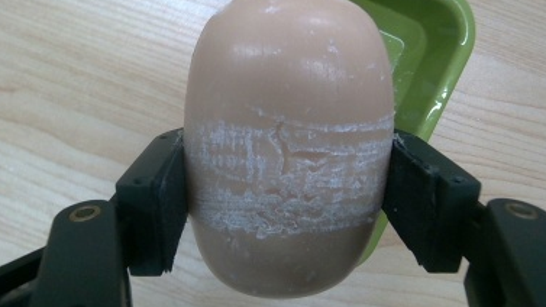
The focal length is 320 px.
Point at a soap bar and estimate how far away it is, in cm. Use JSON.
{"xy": [290, 109], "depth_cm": 7.1}
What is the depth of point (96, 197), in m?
0.166
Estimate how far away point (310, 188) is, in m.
0.077
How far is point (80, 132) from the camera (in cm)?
16.2
